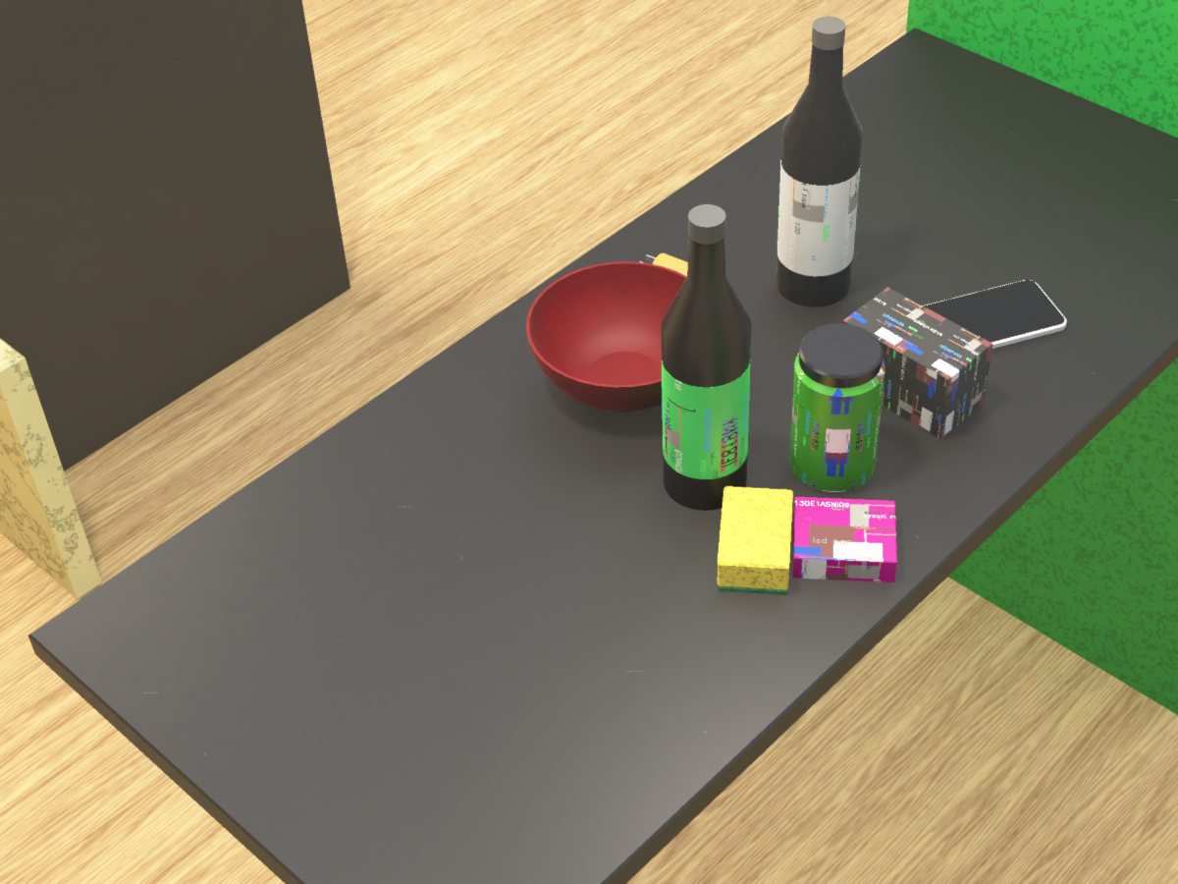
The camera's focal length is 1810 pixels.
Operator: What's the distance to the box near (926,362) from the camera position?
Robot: Around 1.64 metres
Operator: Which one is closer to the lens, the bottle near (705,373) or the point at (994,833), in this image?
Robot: The bottle near (705,373)
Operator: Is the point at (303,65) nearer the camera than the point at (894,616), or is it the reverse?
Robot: The point at (894,616)
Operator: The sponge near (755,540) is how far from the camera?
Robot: Around 1.55 metres
